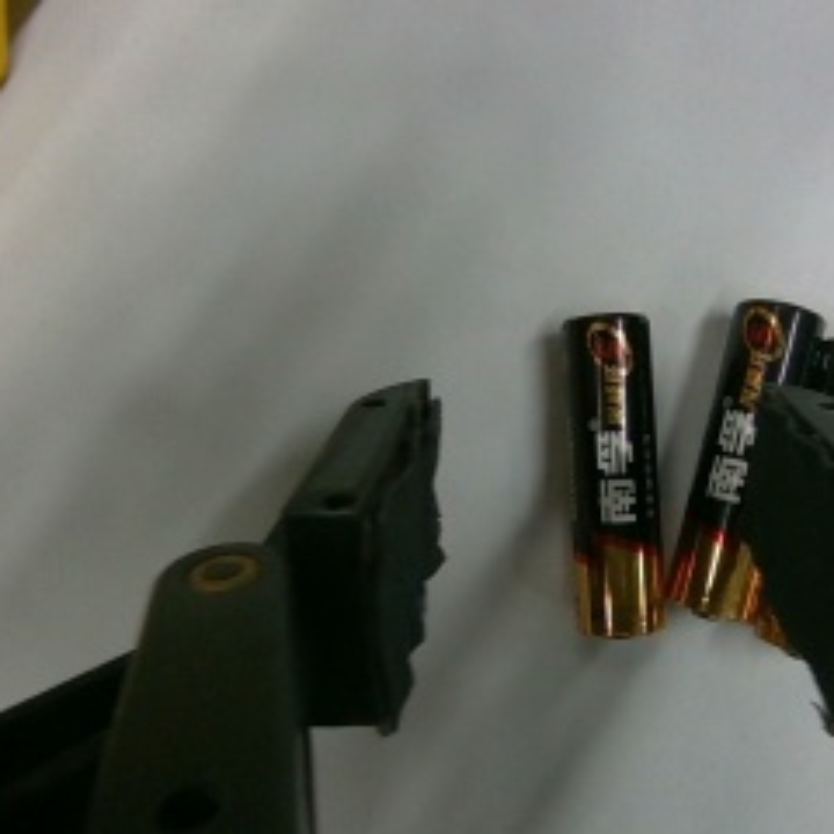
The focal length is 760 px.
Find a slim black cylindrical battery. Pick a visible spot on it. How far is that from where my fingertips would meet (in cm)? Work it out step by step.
Where the fingertips would meet: at (588, 467), depth ≈ 11.4 cm
Slim black cylindrical battery: at (609, 349), depth ≈ 11.4 cm
Ahead = object depth - fingertip depth = 11.4 - 11.4 = 0.0 cm
Right of the fingertips ≈ 0.3 cm
Down from the fingertips ≈ -1.8 cm
Straight-line distance = sqrt(ahead^2 + right^2 + down^2) = sqrt(0.0^2 + 0.3^2 + (-1.8)^2) = 1.8 cm
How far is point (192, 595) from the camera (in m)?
0.064
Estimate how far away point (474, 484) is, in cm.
12.7
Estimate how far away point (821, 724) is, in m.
0.125
